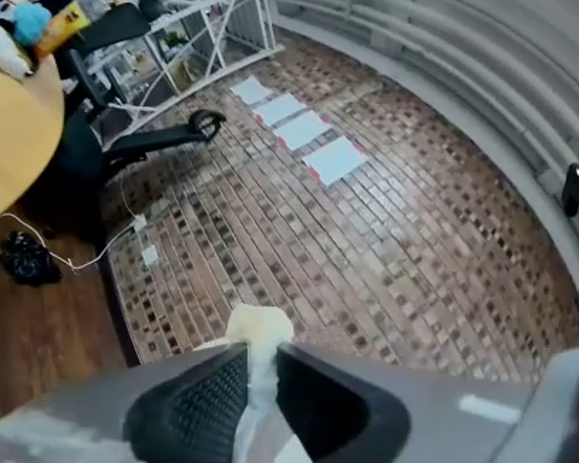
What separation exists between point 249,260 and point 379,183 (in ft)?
2.491

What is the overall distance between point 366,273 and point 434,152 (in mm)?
862

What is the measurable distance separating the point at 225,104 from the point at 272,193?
0.896m

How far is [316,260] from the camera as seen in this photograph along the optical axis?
3.158 feet

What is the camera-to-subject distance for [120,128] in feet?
4.684

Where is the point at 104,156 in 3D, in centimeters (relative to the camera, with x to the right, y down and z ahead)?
(-74.0, -31.6, 65.9)

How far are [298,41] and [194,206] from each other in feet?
6.411

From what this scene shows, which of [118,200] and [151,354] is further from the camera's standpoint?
[118,200]

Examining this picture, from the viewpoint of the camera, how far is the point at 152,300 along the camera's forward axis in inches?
36.10

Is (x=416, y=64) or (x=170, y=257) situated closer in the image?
(x=170, y=257)

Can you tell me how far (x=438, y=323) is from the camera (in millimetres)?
831

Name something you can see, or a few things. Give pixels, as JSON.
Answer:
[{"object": "crumpled white tissue", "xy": [256, 335]}]

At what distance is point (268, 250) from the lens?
38.98 inches

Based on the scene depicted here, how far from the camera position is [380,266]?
937mm

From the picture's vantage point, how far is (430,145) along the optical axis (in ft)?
3.849

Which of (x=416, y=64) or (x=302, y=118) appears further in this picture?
(x=416, y=64)

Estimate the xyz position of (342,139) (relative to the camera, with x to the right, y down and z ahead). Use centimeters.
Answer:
(31.4, -53.0, 120.6)

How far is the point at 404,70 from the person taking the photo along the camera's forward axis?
1.488 m
